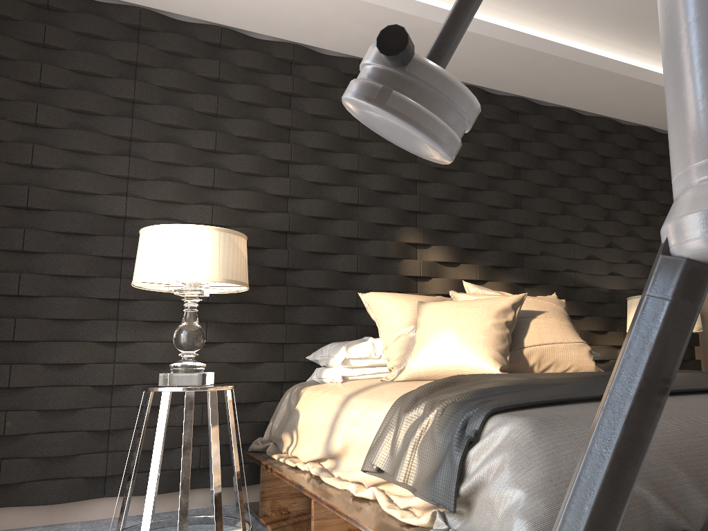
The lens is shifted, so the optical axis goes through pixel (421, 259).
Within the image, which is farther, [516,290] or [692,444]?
[516,290]

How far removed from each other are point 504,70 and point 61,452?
315 cm

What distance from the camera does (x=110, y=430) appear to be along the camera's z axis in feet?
9.18

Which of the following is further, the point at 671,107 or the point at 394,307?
the point at 394,307

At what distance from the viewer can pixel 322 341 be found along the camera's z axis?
332cm

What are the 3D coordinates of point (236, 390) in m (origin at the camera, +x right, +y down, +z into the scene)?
(-0.92, 0.65, 3.04)

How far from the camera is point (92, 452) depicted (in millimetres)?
2743

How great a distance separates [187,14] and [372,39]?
3.23ft

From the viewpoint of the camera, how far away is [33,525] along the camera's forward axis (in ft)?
8.68

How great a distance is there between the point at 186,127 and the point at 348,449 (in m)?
1.90

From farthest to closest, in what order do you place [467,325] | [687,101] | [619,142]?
[619,142], [467,325], [687,101]

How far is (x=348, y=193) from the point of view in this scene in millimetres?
3493

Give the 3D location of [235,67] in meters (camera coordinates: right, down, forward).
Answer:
(-1.01, -1.04, 3.30)

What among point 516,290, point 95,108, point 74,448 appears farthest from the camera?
point 516,290

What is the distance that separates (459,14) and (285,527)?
102 inches

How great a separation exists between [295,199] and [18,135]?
1313mm

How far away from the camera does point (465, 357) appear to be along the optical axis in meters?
2.43

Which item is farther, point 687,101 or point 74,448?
point 74,448

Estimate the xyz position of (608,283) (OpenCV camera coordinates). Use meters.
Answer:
(1.33, 0.17, 4.33)

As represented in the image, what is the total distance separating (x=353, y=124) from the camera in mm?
3570

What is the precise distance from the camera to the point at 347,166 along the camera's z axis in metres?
3.52

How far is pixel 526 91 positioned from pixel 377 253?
62.7 inches

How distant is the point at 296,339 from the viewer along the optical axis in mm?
3222
